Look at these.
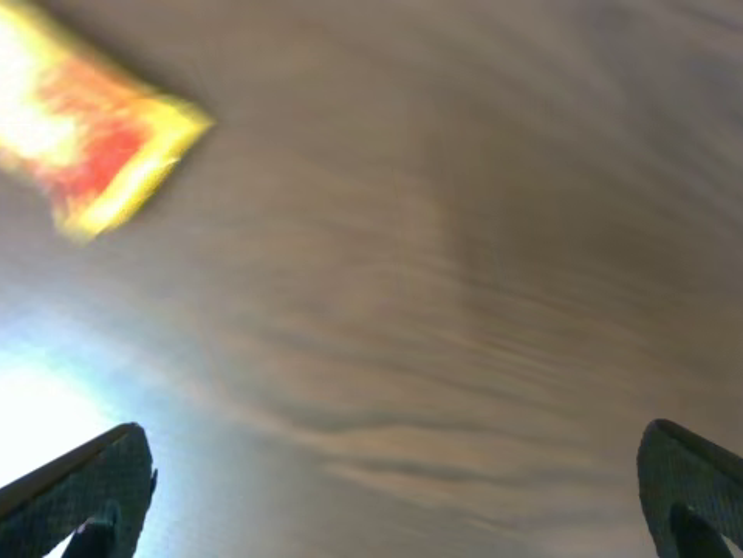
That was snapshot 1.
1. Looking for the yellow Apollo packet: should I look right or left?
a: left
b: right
a
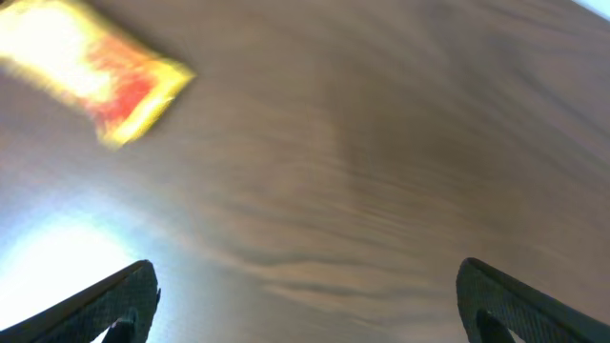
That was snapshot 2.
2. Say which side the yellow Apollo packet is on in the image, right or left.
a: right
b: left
b
